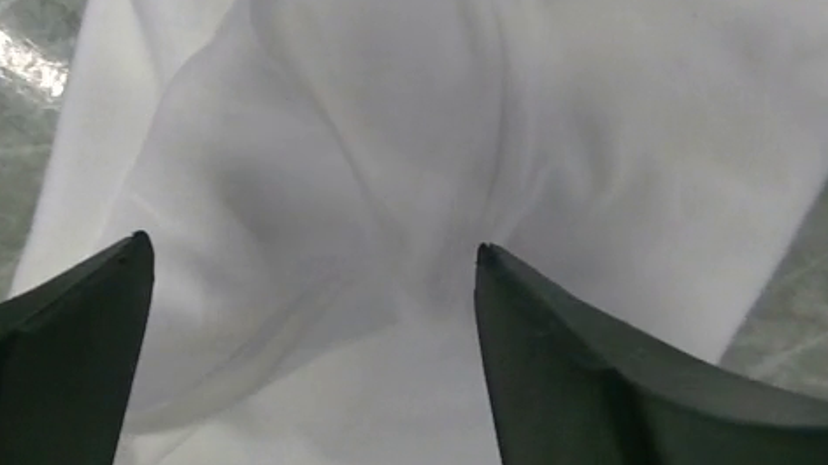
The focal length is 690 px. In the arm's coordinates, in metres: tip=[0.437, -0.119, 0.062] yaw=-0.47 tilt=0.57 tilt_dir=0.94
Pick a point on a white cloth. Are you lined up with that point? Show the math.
White cloth: at (558, 4)
Where the gripper would land: (302, 180)
Gap right in the image ~ 0.070 m
Gap up in the image ~ 0.049 m
Image right, in the arm's axes = (cos(yaw), sin(yaw)) = (cos(-0.47), sin(-0.47)) = (0.892, -0.453)
Image up, in the arm's axes = (-sin(yaw), cos(yaw)) = (0.453, 0.892)
Move = gap right * image right + gap up * image up = 0.070 * (0.892, -0.453) + 0.049 * (0.453, 0.892) = (0.085, 0.012) m
Goal = tip + move = (0.437, -0.119) + (0.085, 0.012) = (0.522, -0.107) m
Distance to move = sqrt(0.085**2 + 0.012**2) = 0.086 m
Lined up (within 0.02 m)? 0.086 >= 0.02, so no
